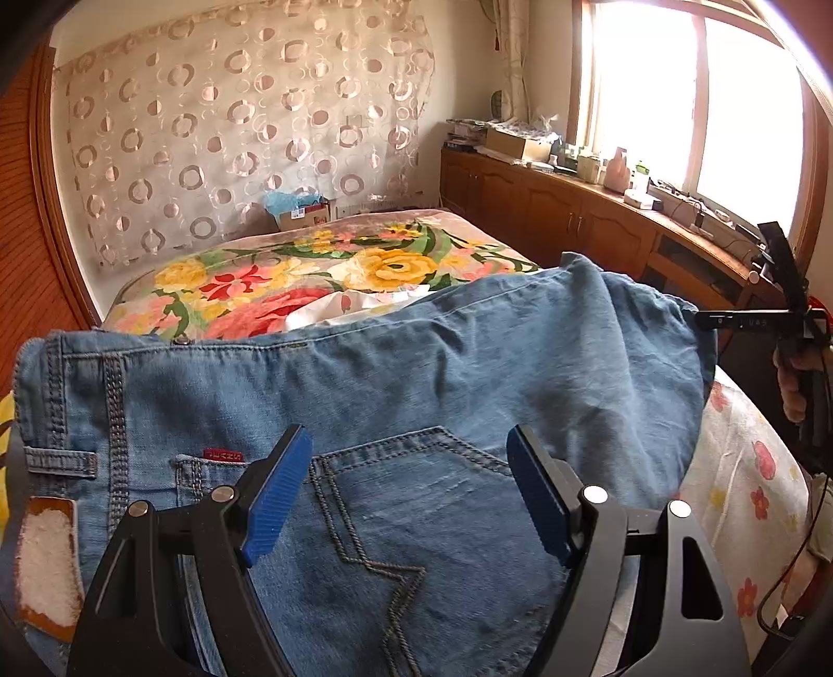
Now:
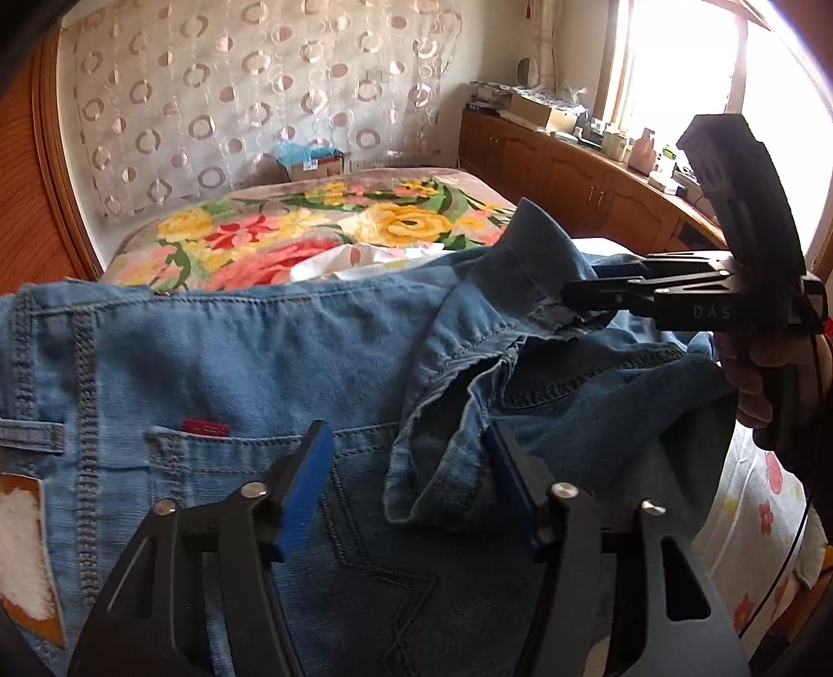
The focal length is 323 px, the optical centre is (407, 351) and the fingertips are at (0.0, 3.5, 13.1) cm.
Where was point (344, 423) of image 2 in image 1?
[340, 445]
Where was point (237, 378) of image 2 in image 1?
[248, 413]
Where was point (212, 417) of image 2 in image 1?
[229, 447]
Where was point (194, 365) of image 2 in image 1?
[212, 403]
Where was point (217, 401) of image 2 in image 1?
[233, 433]
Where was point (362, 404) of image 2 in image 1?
[355, 430]
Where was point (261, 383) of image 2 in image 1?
[269, 417]
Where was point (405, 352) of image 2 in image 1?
[390, 384]
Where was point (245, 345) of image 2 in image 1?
[254, 386]
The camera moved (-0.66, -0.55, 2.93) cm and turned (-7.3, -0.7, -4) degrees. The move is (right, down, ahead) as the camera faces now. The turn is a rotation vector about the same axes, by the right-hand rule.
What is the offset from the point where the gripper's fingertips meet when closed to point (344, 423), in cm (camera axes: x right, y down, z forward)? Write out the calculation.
Match in image 1: (340, 445)
Lens distortion: too large to triangulate
Depth by eye ≈ 13.0 cm
Right of the camera = (x − centre x) × depth / focal length = (344 − 407) × 13.0 / 323 = -2.5 cm
Down from the camera = (y − centre y) × depth / focal length = (423 − 351) × 13.0 / 323 = 2.9 cm
Offset = (right, down, depth) − fingertips = (-2.5, 2.9, 13.0) − (0.0, 3.5, 13.1) = (-2.5, -0.6, -0.1) cm
Would closing now pinch that exact spot? maybe
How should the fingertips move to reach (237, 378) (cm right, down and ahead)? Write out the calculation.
Match in image 1: (248, 413)
Lens distortion: too large to triangulate
Depth by eye ≈ 12.4 cm
Right of the camera ≈ -7.3 cm
Down from the camera ≈ 1.1 cm
Offset = (right, down, depth) − fingertips = (-7.3, 1.1, 12.4) − (0.0, 3.5, 13.1) = (-7.3, -2.4, -0.7) cm
Would closing now pinch that exact spot? no
